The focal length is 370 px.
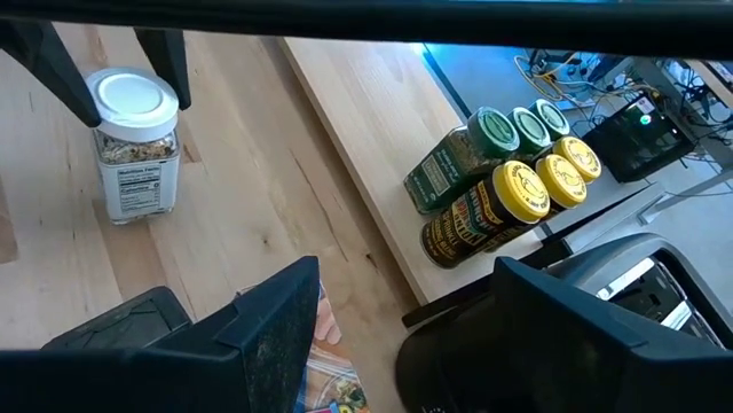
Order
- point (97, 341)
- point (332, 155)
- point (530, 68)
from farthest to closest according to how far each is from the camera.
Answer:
point (530, 68)
point (332, 155)
point (97, 341)

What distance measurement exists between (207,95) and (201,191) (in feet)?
0.370

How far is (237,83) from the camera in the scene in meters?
0.398

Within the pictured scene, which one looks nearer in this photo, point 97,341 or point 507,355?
point 97,341

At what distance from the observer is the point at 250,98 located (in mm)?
396

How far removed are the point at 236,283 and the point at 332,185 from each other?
144 millimetres

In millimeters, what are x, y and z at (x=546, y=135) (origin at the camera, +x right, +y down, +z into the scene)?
(160, -66, 337)

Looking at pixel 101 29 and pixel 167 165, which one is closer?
pixel 167 165

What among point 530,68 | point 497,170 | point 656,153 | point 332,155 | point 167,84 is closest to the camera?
point 167,84

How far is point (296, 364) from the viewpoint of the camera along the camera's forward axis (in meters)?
0.085

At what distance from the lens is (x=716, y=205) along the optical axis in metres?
3.514

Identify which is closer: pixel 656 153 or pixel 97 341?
pixel 97 341

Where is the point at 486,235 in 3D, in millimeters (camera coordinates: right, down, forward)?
(91, 22, 295)

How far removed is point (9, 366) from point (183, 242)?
0.283 m

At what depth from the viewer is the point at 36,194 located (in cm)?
26.0

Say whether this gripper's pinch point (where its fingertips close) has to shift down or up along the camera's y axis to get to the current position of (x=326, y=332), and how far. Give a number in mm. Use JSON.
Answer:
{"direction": "down", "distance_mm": 65}

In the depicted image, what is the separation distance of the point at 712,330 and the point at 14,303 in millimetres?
504

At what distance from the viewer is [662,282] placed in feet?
1.021

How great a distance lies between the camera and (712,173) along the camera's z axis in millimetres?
3103

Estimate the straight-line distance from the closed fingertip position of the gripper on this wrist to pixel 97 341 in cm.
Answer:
15.7

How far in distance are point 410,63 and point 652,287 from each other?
37.0 cm

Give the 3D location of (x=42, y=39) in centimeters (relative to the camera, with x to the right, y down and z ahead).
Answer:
(-14.6, -7.5, 16.3)

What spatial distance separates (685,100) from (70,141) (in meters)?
3.294

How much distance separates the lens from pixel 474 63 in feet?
9.602

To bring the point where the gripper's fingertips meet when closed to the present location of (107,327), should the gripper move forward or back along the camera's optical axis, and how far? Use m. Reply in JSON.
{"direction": "forward", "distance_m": 0.066}

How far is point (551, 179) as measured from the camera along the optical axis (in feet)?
1.000

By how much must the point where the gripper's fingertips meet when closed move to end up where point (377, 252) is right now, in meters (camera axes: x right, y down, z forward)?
(-0.005, 0.027, 0.266)
